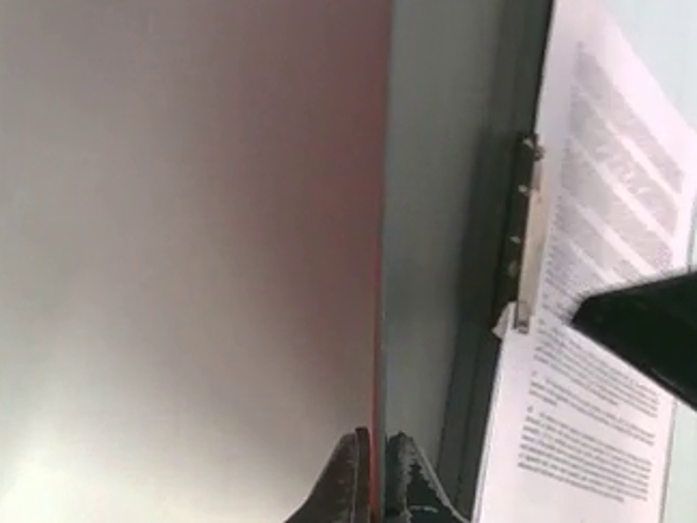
- Distance of the spot at [145, 302] from the lens?
[A] 2.2 inches
[B] 5.7 inches
[C] 3.5 inches
[D] 9.2 inches
- [D] 9.2 inches
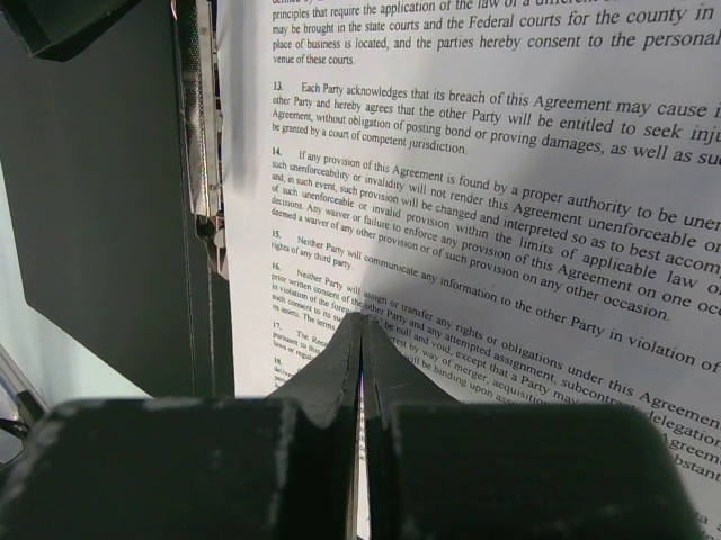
- Distance of the spot at [41, 141] from the lens?
[A] 11.7 inches
[B] 21.2 inches
- [A] 11.7 inches
